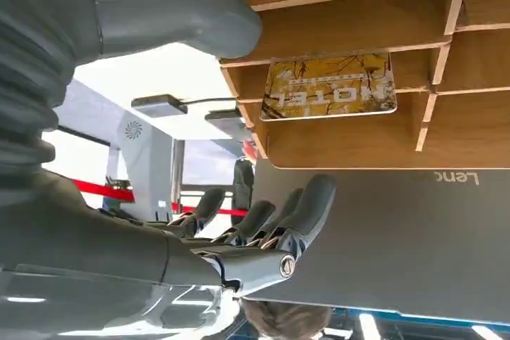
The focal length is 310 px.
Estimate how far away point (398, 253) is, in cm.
26.1
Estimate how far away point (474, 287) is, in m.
0.24
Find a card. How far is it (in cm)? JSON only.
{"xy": [330, 85], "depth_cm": 13.0}
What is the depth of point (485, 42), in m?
0.15
